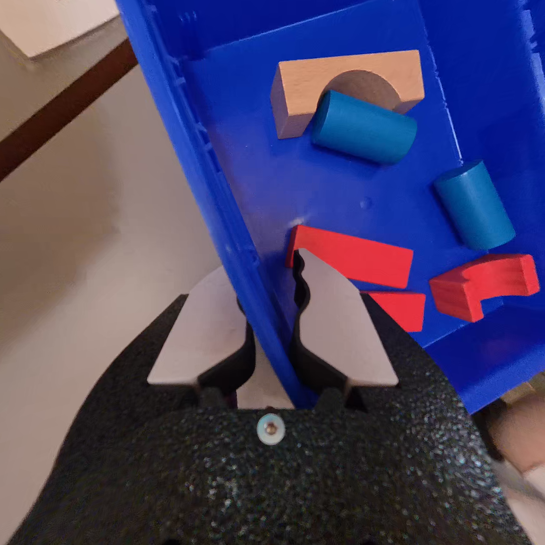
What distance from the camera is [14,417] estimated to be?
0.617ft

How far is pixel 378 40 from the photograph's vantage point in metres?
0.16

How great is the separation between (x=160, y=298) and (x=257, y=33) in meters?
0.22

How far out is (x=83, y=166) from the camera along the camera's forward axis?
0.665ft

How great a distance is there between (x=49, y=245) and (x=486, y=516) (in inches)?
11.17

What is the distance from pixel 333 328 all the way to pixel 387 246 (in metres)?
0.11

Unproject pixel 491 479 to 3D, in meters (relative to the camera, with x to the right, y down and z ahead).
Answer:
(0.044, 0.042, 0.046)

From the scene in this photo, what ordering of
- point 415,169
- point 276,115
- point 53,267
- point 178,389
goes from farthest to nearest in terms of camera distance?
point 53,267, point 415,169, point 276,115, point 178,389

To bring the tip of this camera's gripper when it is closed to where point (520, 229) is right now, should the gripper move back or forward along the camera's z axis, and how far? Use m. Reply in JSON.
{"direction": "forward", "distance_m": 0.025}

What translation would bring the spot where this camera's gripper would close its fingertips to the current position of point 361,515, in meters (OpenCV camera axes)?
(0.015, 0.051, -0.105)

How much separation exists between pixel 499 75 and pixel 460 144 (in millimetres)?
41

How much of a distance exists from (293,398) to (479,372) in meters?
0.15

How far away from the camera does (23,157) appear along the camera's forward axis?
0.19 m

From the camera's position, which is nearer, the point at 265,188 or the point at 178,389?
the point at 178,389

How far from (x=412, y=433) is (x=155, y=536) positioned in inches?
2.07

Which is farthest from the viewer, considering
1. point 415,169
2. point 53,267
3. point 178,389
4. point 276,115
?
point 53,267

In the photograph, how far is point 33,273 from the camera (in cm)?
19.2

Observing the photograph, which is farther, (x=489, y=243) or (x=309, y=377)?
(x=489, y=243)

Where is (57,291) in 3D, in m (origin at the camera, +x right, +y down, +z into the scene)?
(-0.185, 0.017, 0.197)

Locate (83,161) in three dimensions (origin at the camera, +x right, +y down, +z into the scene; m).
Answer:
(-0.168, -0.098, 0.203)

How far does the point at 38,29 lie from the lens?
19.1 cm

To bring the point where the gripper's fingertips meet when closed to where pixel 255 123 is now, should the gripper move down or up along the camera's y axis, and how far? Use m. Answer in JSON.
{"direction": "up", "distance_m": 0.086}

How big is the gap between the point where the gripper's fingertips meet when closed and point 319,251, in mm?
33

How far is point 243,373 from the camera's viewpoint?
0.07 meters

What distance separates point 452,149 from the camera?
0.587 feet

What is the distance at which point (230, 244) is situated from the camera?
71 mm
